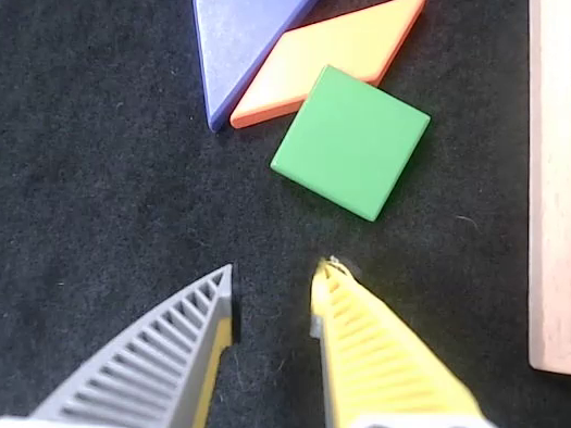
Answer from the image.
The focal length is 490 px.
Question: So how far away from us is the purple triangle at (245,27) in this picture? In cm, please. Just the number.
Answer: 15.7

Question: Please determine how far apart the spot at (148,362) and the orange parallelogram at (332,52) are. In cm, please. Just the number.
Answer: 10.6

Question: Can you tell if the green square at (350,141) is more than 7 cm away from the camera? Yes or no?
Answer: Yes

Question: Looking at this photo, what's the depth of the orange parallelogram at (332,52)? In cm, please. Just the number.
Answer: 15.4

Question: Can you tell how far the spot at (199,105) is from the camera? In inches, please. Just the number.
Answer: 6.4

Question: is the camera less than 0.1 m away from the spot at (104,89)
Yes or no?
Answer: No

